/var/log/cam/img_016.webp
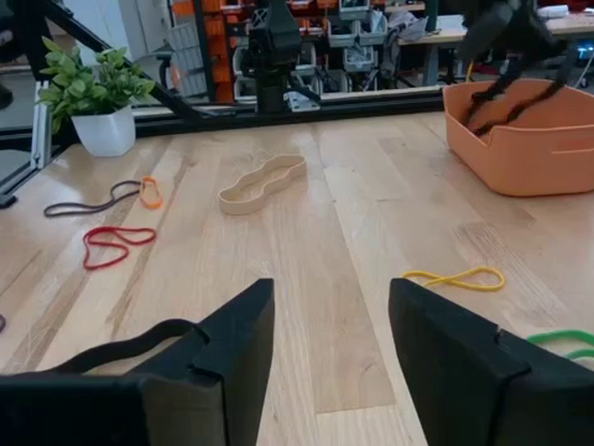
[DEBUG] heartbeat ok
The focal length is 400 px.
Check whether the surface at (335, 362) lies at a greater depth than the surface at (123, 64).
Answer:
No.
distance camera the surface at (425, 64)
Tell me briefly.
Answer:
Depth: 2400 mm.
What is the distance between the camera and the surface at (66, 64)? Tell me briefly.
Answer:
Depth: 521 mm.
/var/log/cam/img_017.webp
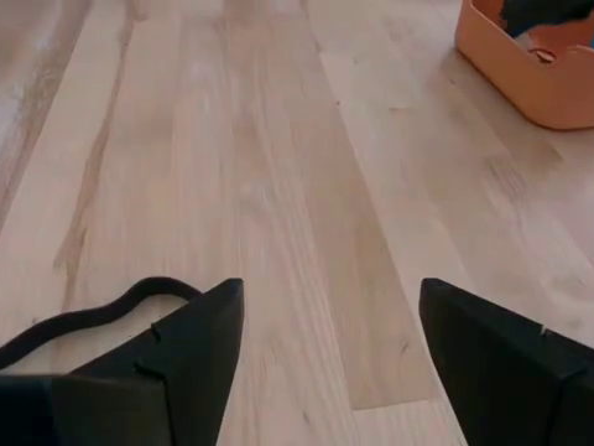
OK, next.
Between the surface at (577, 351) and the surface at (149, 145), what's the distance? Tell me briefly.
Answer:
I'd say 283 mm.
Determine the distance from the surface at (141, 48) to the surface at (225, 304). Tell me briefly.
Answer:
Looks like 366 mm.
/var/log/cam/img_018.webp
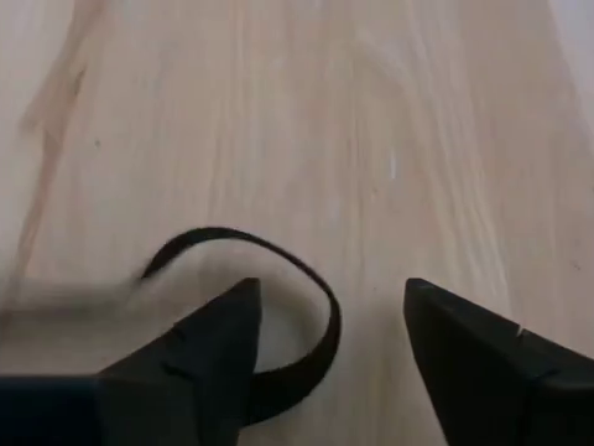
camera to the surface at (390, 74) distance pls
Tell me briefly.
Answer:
151 mm or so.
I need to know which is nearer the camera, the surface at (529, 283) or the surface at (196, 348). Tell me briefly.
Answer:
The surface at (196, 348), it seems.
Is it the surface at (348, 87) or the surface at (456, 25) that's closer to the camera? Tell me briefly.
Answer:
Looks like the surface at (348, 87).
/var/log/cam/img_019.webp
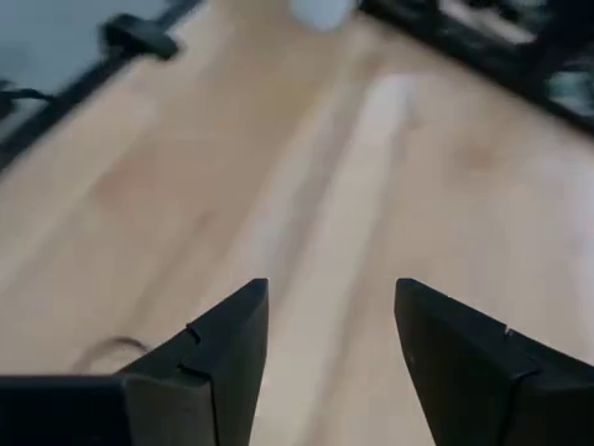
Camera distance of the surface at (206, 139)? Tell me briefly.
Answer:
Depth: 292 mm.
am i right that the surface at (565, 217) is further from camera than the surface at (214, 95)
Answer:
Yes.
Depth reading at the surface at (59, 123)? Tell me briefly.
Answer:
It's roughly 257 mm from the lens.
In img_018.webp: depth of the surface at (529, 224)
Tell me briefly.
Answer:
Somewhere near 134 mm.
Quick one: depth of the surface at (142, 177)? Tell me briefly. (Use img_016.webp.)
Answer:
Roughly 537 mm from the viewpoint.
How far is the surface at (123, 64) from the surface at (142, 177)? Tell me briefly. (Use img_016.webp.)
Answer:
It comes to 176 mm.
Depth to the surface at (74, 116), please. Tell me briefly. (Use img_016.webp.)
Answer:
The camera is 569 mm from the surface at (74, 116).
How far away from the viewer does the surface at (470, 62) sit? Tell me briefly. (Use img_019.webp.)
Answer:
The depth is 478 mm.
